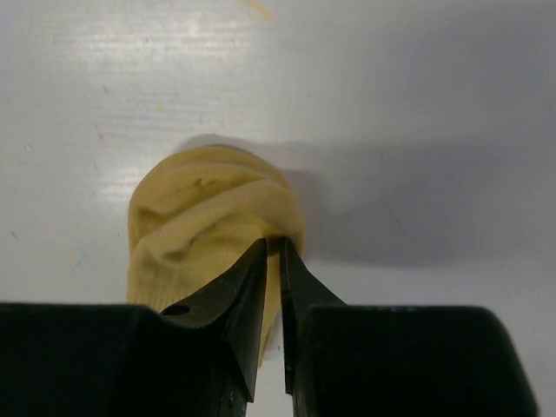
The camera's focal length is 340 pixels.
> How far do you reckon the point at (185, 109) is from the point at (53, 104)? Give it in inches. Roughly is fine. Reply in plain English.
About 2 inches.
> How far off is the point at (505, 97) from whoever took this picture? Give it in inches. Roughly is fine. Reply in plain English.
Somewhere near 5 inches.
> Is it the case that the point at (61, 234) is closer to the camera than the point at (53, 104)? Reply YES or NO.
NO
